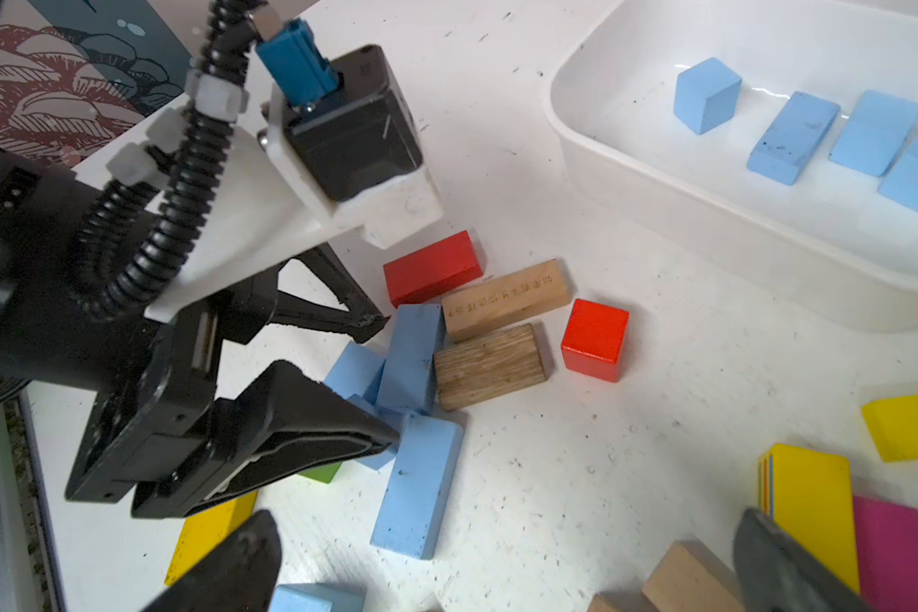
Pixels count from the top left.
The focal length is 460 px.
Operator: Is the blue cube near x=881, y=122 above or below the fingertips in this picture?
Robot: The blue cube near x=881, y=122 appears above the fingertips in the picture.
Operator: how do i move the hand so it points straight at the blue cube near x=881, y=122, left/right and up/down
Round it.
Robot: Move 21 cm to the right and 4 cm up.
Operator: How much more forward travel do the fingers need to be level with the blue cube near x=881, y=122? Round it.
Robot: Looks like 21 cm.
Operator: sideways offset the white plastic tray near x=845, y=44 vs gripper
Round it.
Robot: Estimate: 20 cm to the right.
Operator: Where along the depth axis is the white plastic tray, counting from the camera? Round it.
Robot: Its depth is about 28 cm.
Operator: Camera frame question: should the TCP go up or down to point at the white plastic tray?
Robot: Looks like up.
